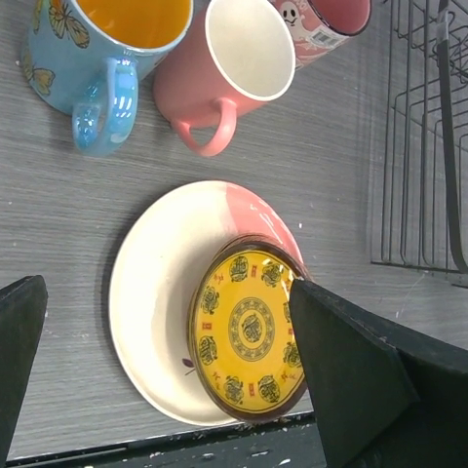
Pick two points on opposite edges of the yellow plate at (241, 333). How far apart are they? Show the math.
Real span ≈ 15.1 cm
Edge pixels: (246, 420), (248, 236)
Span in pixels = √((248 − 246)² + (420 − 236)²) = 184 px
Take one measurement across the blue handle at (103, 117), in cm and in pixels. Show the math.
Real span ≈ 6.2 cm
Edge pixels: (99, 155), (111, 58)
Span in pixels = √((111 − 99)² + (155 − 58)²) = 98 px
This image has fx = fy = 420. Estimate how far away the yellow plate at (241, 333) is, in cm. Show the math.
Depth = focal length × real span ÷ span in pixels = 420 × 15.1 ÷ 184 = 34.5 cm
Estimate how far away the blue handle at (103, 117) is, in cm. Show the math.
Depth = focal length × real span ÷ span in pixels = 420 × 6.2 ÷ 98 = 26.6 cm
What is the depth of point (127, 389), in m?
0.332
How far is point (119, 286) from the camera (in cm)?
32.5
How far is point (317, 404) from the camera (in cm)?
12.0
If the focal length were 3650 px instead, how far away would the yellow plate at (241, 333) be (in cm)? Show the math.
Depth = focal length × real span ÷ span in pixels = 3650 × 15.1 ÷ 184 = 299.5 cm
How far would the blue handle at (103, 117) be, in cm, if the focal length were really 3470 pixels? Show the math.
Depth = focal length × real span ÷ span in pixels = 3470 × 6.2 ÷ 98 = 219.5 cm
